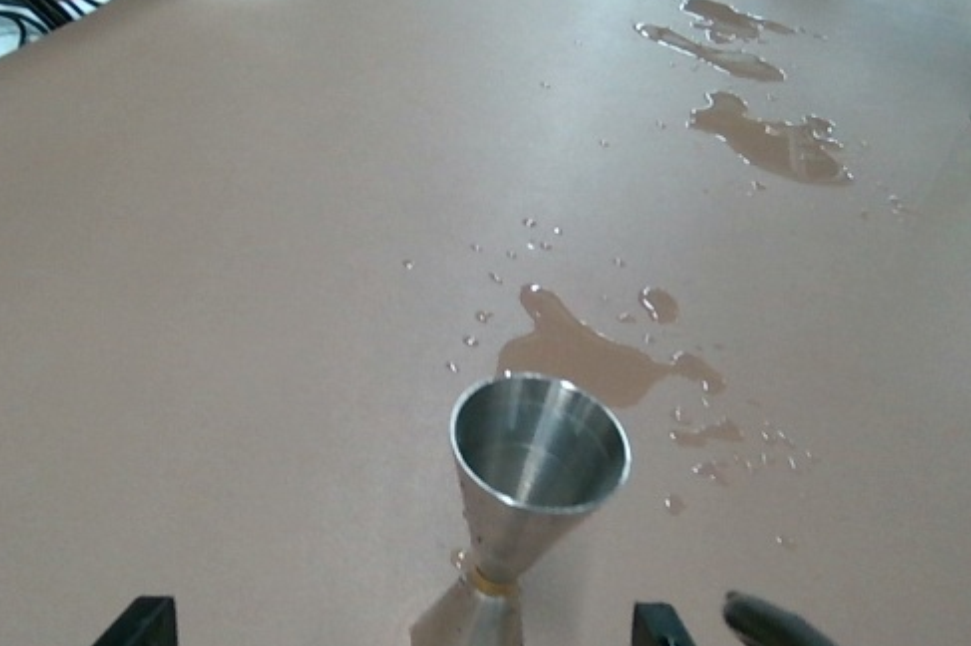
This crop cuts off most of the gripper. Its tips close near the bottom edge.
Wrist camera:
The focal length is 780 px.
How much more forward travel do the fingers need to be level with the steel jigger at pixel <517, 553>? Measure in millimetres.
47 mm

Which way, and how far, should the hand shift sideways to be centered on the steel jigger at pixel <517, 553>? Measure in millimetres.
28 mm right

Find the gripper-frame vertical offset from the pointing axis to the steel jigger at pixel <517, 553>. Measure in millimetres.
3 mm up

